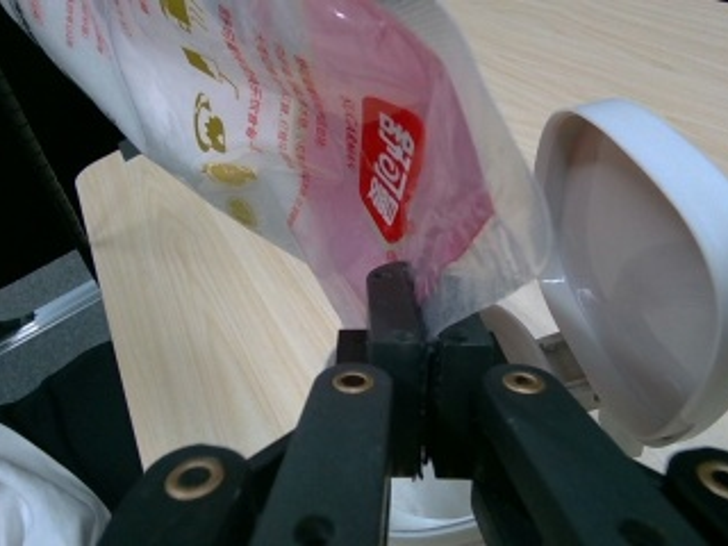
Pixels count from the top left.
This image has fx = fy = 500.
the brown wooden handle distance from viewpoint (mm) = Can't see any brown wooden handle
range to the spot at pixel <139, 419> (mm) = 305
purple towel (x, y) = Not in frame
